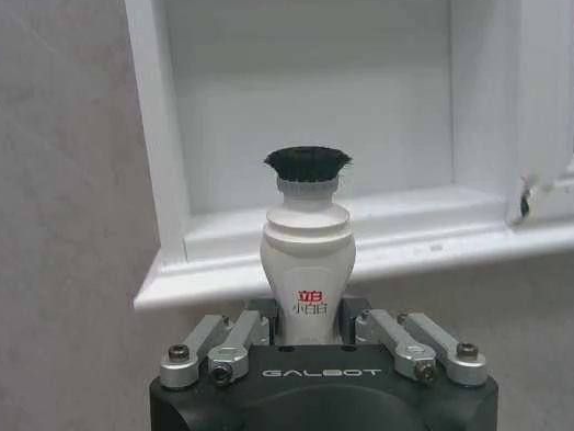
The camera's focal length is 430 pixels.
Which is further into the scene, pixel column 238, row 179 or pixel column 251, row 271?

pixel column 238, row 179

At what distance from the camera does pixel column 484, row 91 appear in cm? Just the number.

36.9

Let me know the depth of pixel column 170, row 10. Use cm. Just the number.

37.6

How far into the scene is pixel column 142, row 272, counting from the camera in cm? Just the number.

41.4

